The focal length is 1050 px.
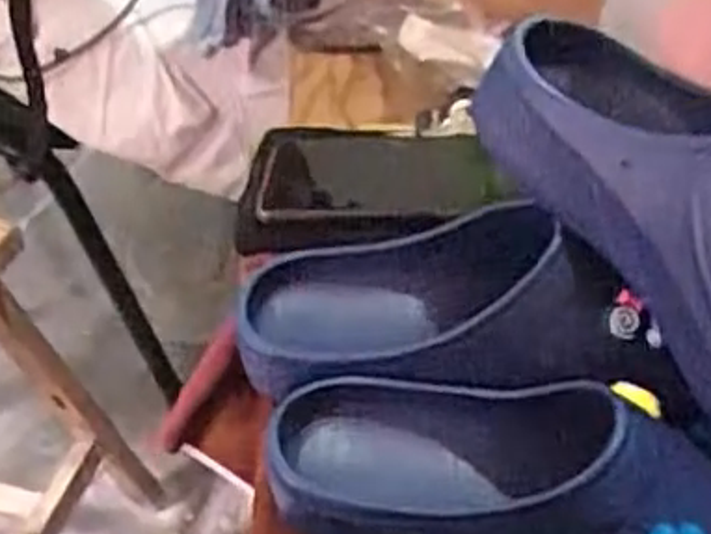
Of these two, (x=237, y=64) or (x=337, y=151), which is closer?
(x=337, y=151)

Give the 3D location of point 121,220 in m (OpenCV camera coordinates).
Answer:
(-0.371, -0.074, 1.645)

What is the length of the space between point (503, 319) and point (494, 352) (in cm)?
1.7

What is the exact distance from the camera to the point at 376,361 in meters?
0.514

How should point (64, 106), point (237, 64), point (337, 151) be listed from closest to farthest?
point (337, 151) < point (237, 64) < point (64, 106)

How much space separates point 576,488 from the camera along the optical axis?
16.27 inches

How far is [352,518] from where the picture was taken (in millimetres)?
461

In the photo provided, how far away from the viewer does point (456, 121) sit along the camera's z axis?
2.245ft

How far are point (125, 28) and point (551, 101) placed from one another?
0.740m

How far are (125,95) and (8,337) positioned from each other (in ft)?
0.989

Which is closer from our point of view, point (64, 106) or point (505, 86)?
point (505, 86)

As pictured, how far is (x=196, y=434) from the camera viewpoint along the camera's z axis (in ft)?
2.188

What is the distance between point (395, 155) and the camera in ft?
2.319

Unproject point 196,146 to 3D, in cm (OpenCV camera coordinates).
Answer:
(-17.5, -13.3, 114.2)

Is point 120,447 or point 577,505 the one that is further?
point 120,447

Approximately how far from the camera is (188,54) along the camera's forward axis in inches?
43.73

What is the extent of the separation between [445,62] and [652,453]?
1.305 ft

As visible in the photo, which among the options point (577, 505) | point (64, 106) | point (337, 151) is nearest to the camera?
point (577, 505)

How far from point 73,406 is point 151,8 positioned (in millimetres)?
441

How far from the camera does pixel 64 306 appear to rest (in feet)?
5.692

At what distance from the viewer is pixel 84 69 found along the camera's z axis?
1.164 metres

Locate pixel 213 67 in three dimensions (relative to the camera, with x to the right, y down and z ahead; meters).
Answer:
(-0.151, -0.211, 1.098)

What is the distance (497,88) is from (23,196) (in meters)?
1.611
